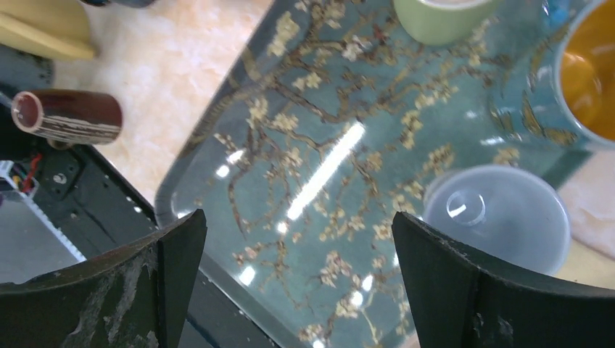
- gripper approach offset of the tray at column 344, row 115: 16.5 centimetres
- fingertip-to-blue butterfly mug lateral offset: Right by 14.7 centimetres
- depth of the blue butterfly mug: 19.7 centimetres
